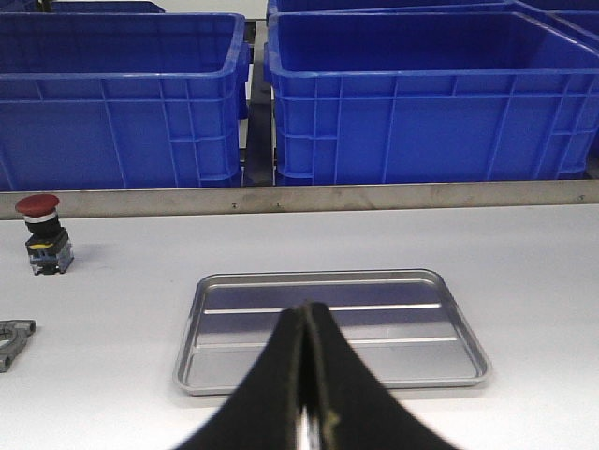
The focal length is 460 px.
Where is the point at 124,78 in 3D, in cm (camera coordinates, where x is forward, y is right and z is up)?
(51.0, -19.0, 14.9)

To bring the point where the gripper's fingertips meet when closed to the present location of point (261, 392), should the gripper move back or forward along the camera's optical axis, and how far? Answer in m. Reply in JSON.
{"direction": "back", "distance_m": 0.040}

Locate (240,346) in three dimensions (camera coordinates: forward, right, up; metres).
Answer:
(0.379, -0.046, -0.108)

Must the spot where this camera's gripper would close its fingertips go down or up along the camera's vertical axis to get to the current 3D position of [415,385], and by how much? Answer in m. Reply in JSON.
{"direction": "down", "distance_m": 0.094}

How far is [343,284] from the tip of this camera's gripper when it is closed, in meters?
0.343

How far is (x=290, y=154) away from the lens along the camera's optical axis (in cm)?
58.1

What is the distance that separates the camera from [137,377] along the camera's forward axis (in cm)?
35.3

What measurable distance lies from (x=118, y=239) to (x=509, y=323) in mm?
423

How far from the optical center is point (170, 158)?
22.51 inches

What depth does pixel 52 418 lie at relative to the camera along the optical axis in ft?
1.046

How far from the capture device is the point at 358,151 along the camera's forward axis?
58.0 centimetres

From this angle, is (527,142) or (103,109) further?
(527,142)

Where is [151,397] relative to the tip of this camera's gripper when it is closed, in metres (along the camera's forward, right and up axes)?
(0.218, -0.108, -0.100)

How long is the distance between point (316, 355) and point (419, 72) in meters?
0.494

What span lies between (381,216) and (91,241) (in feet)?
1.158

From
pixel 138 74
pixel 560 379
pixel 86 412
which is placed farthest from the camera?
pixel 138 74

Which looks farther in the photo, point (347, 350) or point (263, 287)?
point (263, 287)

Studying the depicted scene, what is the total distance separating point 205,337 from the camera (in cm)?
38.8

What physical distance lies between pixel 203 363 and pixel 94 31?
25.18 inches

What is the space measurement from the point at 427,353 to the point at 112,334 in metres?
0.262

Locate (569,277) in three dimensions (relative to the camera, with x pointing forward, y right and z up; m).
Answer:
(0.470, 0.276, -0.064)

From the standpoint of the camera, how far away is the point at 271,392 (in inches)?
3.00

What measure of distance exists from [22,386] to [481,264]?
43.2 cm

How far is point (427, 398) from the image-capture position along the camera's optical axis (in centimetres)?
33.5

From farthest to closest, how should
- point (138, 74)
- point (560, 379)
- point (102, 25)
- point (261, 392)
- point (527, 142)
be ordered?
point (102, 25)
point (527, 142)
point (138, 74)
point (560, 379)
point (261, 392)

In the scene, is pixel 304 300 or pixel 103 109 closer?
pixel 304 300

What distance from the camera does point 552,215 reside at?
1.940 ft
